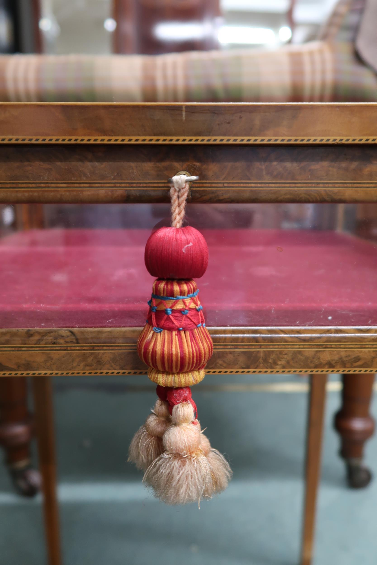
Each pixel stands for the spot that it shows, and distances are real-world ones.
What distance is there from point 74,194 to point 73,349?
14 centimetres

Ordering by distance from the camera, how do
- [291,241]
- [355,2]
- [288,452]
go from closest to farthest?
1. [291,241]
2. [355,2]
3. [288,452]

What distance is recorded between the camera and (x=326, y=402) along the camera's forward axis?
87 centimetres

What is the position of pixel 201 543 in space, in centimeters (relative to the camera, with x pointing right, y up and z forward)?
(2, -47, 73)

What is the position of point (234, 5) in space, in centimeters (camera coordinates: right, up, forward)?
(13, 76, 113)

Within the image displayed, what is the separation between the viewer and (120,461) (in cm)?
89

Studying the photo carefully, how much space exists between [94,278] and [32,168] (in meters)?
0.13

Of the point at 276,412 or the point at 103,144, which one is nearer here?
the point at 103,144

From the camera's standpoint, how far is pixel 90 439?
0.98 metres

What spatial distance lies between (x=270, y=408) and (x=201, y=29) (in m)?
1.04

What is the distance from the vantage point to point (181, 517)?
0.78 meters

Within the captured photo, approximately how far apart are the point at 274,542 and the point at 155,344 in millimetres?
626

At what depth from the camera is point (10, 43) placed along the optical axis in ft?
4.11

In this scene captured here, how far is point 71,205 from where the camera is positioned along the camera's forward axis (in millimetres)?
396

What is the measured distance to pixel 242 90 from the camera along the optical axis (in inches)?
20.3

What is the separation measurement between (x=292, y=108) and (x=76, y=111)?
0.17 meters

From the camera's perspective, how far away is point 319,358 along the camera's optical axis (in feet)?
1.24

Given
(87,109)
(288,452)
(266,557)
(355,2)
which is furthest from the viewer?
(288,452)

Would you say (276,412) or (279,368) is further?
(276,412)

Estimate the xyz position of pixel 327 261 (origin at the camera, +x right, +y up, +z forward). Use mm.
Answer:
(147, 22, 435)

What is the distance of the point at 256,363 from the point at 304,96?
0.36 m

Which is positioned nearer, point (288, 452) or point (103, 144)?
point (103, 144)

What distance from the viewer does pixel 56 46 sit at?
1197 mm
